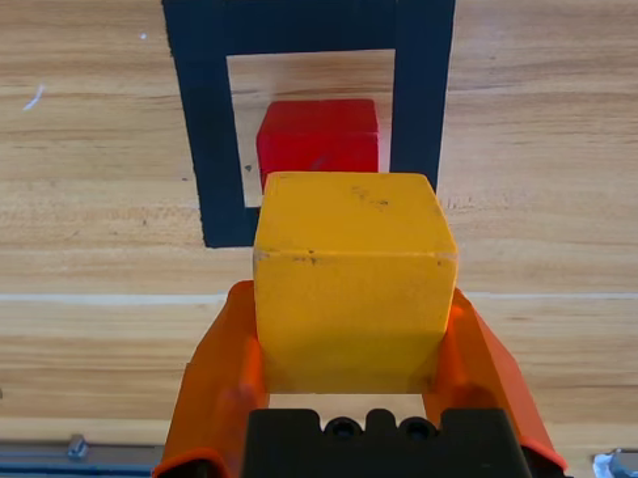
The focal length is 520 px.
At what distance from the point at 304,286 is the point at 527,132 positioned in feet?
0.447

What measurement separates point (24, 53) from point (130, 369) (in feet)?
0.538

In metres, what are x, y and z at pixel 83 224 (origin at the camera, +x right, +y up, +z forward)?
(-0.107, 0.006, 0.234)

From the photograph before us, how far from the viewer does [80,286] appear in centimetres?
25.1

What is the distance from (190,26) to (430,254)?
5.30 inches

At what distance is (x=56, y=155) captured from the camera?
0.218 meters

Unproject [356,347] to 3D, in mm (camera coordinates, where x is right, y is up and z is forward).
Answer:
(9, -25, 118)

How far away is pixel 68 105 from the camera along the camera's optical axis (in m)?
0.207

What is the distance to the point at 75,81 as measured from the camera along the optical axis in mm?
202

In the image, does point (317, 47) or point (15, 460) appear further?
point (15, 460)

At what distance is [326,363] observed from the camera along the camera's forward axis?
12.0 centimetres

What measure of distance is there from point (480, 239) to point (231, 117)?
0.119m

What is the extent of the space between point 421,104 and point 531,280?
0.329ft

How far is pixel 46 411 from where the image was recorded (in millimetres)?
300

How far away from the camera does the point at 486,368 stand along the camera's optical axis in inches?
4.07

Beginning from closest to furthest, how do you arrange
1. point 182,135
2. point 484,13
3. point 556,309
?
point 484,13, point 182,135, point 556,309

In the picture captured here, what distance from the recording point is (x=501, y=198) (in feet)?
0.715

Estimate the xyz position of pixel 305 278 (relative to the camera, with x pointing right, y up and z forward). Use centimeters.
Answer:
(-0.3, -0.8, 10.9)

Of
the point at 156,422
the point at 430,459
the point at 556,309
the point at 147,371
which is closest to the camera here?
the point at 430,459

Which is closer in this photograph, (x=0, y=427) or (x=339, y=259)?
(x=339, y=259)

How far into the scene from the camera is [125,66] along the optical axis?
0.650 feet

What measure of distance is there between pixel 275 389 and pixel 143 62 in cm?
13.8

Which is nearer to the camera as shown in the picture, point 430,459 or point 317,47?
point 430,459
